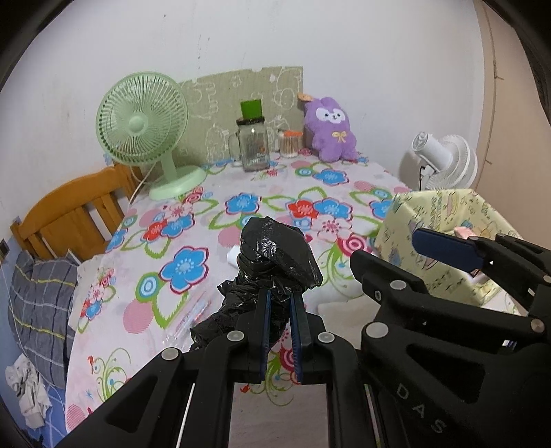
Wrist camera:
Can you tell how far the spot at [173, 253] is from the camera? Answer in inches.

12.7 in

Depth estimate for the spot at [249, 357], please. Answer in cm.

7.0 cm

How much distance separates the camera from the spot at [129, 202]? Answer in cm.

58.8 cm

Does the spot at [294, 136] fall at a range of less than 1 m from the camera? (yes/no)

yes

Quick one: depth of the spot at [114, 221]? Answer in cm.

61.1 cm

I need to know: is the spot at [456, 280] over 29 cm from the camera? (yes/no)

no

